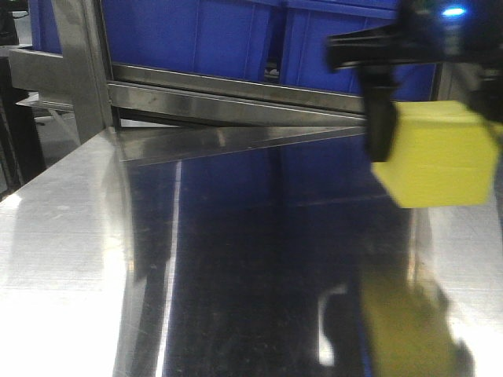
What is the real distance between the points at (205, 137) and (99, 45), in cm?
23.3
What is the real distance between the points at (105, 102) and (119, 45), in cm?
13.7
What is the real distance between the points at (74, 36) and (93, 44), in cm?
3.1
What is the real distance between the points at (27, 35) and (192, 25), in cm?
102.8
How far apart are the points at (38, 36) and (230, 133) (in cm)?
42.2
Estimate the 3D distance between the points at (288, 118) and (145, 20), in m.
0.327
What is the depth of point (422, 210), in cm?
28.0
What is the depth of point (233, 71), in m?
0.757
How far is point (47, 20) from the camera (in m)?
0.730
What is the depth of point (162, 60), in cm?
75.2
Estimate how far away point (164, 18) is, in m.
0.722
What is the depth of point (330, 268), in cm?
30.8
